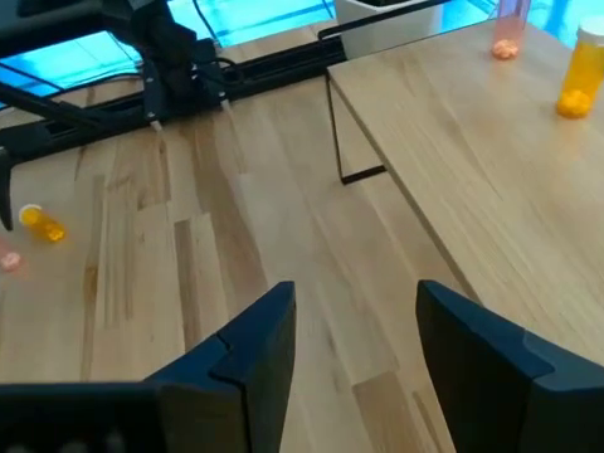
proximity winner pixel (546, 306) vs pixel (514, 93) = pixel (546, 306)
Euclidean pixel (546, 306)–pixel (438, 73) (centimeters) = 22.4
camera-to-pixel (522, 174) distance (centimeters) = 25.6
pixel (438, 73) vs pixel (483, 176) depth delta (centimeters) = 8.2
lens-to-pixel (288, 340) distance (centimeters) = 9.2
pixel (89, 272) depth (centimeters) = 46.1
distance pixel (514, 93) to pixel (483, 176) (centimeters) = 9.9
